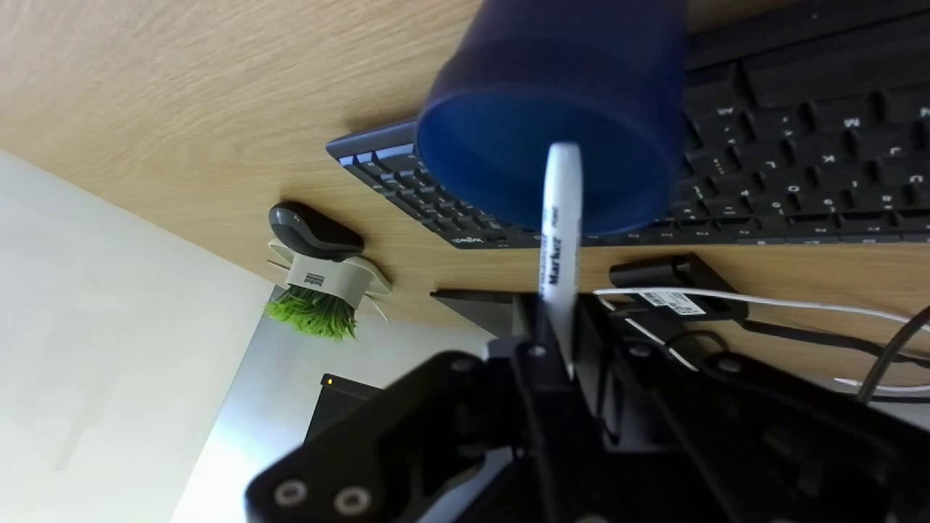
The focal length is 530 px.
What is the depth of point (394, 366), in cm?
96.2
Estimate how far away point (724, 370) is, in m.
0.117
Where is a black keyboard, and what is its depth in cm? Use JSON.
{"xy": [805, 155], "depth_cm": 20.9}
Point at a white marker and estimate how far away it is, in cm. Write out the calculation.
Pixel: (563, 165)
Edge pixels: (540, 258), (576, 260)
Apparent size = √((576 - 540)² + (260 - 258)²) = 36 px
Physical size ≈ 1.1 cm
Depth = focal length × physical size / apparent size = 530 × 1.1 / 36 = 16.2 cm
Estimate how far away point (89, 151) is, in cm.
55.8
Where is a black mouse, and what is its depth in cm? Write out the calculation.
Pixel: (311, 234)
Edge pixels: (270, 211), (351, 256)
Apparent size = √((351 - 270)² + (256 - 211)²) = 93 px
Physical size ≈ 8.9 cm
Depth = focal length × physical size / apparent size = 530 × 8.9 / 93 = 50.7 cm
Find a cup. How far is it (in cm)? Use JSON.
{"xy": [563, 73], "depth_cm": 12.4}
